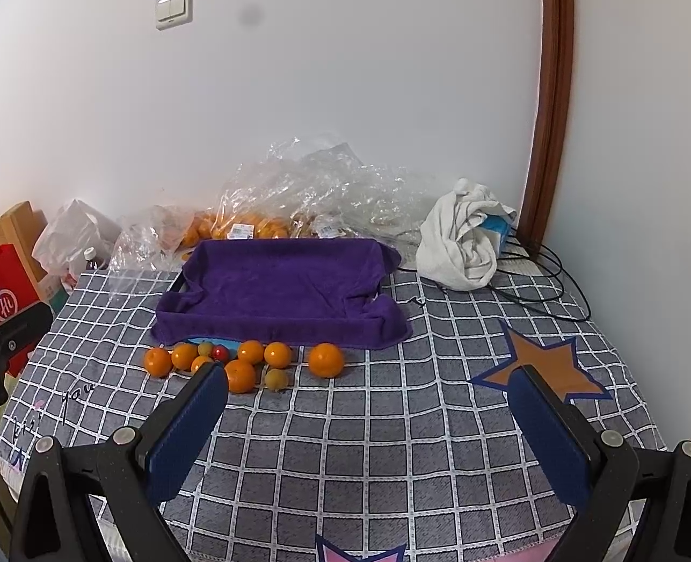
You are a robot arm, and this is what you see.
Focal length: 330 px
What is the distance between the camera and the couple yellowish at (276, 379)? 37 cm.
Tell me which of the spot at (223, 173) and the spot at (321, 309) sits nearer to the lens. The spot at (321, 309).
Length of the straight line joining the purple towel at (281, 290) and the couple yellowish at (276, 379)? 18 cm.
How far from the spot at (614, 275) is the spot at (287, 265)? 58 cm.
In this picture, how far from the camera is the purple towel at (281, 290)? 52 cm.
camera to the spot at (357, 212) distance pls 64 cm.
